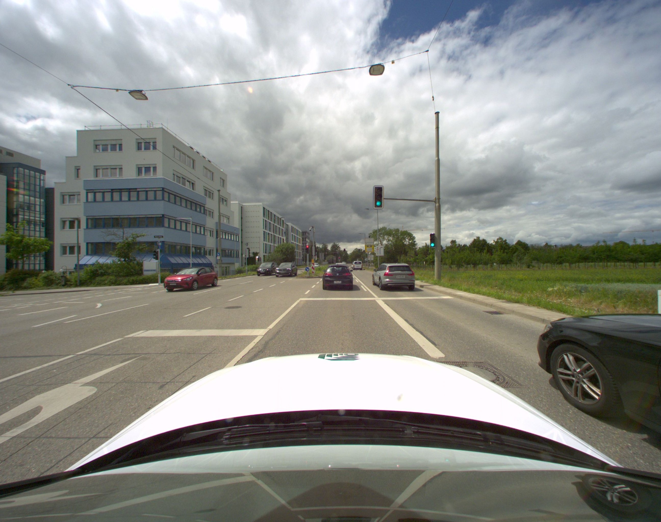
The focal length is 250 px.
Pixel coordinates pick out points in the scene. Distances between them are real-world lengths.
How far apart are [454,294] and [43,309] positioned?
16.9 metres

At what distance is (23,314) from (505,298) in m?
17.1

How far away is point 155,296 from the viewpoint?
42.4 ft

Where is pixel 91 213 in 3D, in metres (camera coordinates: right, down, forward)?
(-33.79, -6.25, 34.32)

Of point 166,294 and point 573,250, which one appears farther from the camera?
point 573,250

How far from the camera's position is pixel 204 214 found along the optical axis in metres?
43.8

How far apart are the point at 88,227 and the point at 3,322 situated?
122 ft

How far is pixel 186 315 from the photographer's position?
7444 millimetres

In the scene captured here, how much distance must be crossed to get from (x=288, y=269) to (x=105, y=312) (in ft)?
63.5

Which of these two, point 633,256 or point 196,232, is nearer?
point 196,232

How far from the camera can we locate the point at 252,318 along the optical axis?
22.7 feet

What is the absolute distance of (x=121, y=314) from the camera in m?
7.99

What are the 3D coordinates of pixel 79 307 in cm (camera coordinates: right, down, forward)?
(-1040, 192, 1005)

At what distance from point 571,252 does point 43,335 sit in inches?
2943

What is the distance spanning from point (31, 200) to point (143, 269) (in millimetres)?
41065

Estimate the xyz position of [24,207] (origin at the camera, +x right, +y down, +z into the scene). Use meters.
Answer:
(-57.35, -9.42, 45.61)

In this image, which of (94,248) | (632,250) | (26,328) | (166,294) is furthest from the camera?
(632,250)

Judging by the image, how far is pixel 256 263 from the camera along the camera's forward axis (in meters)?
65.2

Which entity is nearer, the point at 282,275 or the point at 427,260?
the point at 282,275

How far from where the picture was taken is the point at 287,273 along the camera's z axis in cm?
2810

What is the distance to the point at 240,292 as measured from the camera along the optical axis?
13406 mm

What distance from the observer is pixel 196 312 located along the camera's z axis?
808 cm

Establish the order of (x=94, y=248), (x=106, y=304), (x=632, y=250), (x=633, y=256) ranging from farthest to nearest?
(x=632, y=250), (x=633, y=256), (x=94, y=248), (x=106, y=304)
